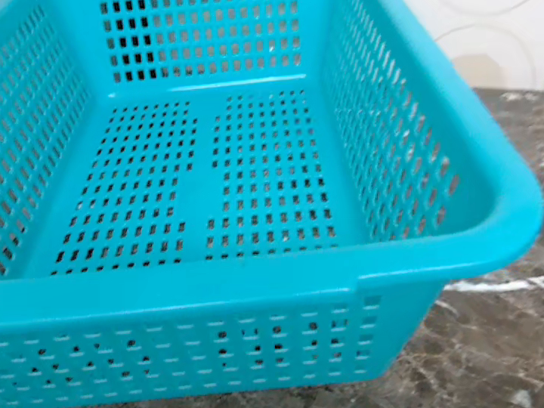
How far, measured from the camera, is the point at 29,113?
13.11 inches

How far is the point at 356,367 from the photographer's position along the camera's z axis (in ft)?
0.702

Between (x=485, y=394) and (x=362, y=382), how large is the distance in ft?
0.171

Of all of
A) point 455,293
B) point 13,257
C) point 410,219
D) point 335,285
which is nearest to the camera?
point 335,285

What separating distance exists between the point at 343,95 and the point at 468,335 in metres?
0.175

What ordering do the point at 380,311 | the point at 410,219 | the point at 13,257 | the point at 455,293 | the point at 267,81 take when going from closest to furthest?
the point at 380,311 → the point at 410,219 → the point at 455,293 → the point at 13,257 → the point at 267,81

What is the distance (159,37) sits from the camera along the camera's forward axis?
0.427m

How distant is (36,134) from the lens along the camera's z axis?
1.109 ft

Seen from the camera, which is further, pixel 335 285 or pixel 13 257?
pixel 13 257

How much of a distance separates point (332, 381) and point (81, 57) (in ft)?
1.092

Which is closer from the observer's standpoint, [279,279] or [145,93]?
[279,279]

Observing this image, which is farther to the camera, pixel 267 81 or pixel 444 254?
pixel 267 81

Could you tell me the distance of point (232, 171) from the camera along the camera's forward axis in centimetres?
35.1

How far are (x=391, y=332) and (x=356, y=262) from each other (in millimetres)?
65

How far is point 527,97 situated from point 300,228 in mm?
229

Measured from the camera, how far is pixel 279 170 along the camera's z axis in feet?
1.144

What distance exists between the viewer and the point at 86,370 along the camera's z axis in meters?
0.196

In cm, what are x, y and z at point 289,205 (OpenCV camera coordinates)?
(1.1, 0.0, 31.9)

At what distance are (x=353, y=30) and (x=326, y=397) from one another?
0.221 metres

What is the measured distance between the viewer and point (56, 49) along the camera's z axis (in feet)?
1.274

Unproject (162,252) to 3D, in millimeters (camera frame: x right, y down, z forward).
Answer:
(-64, 26, 298)

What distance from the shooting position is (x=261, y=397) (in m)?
0.230

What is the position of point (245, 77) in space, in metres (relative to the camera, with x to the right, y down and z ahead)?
(-0.023, -0.104, 0.442)
